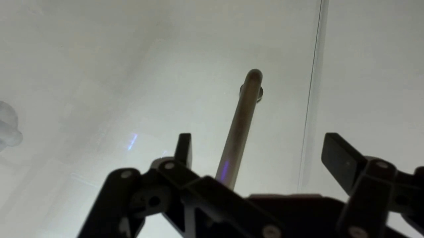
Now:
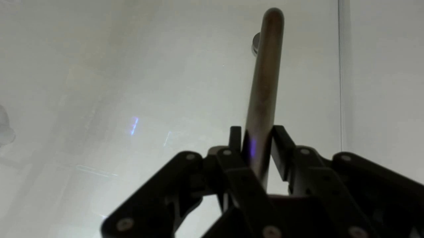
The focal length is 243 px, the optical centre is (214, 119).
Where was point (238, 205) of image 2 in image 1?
on the gripper
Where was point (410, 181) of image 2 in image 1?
on the gripper
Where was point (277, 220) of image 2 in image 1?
on the gripper
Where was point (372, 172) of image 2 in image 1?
on the gripper
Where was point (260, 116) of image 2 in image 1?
[231, 151]
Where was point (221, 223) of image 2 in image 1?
on the gripper
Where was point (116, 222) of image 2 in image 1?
on the gripper
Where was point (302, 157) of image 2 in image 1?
on the gripper
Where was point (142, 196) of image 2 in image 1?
on the gripper
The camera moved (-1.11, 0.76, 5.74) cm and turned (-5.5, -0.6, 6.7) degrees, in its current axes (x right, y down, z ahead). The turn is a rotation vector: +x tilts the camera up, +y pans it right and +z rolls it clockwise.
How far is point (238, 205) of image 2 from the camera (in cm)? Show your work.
Same point in image 1: it moves with the camera, so can't triangulate
Estimated depth ≈ 8.4 cm
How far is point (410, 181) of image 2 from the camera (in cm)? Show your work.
Same point in image 1: it moves with the camera, so can't triangulate
Estimated depth ≈ 10.3 cm
